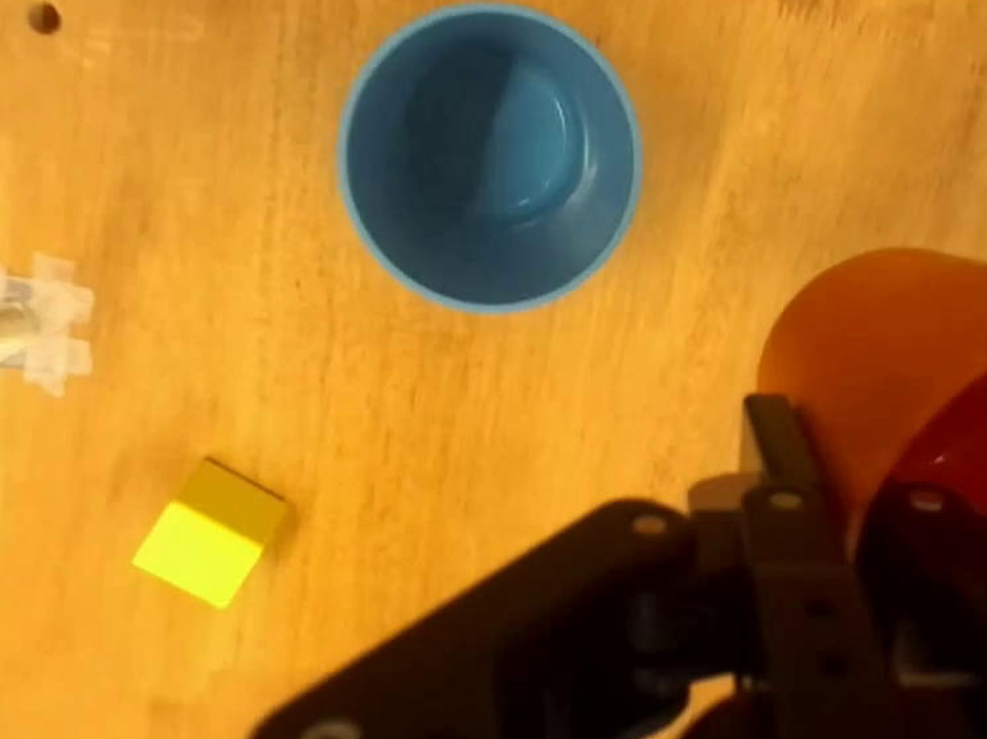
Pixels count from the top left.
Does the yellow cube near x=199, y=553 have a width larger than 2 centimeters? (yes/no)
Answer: Yes
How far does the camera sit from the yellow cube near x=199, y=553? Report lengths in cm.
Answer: About 32.8 centimeters
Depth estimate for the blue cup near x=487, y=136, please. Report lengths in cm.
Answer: About 32.2 centimeters
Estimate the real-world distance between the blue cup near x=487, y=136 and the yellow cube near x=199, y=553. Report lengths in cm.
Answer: About 17.1 centimeters
